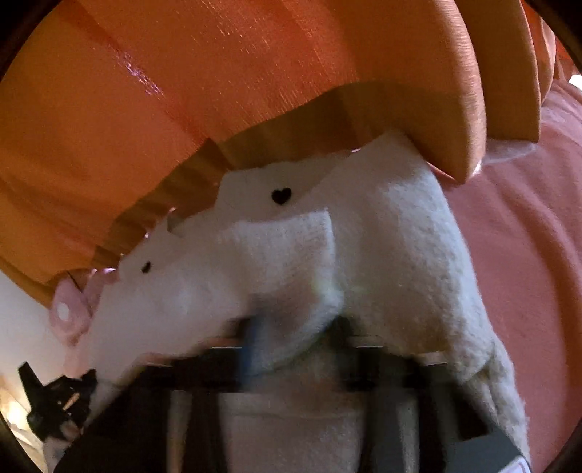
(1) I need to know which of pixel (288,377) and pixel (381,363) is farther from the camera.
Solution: Pixel (288,377).
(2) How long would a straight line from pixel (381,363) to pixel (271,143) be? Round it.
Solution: About 8 in.
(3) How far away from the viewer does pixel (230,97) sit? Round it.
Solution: About 6 in.
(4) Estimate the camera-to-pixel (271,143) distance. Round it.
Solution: About 8 in.
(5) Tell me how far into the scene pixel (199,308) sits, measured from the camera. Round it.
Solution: About 6 in.
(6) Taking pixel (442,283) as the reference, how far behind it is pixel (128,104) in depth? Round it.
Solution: About 3 in.
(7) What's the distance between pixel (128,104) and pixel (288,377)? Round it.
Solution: About 11 in.
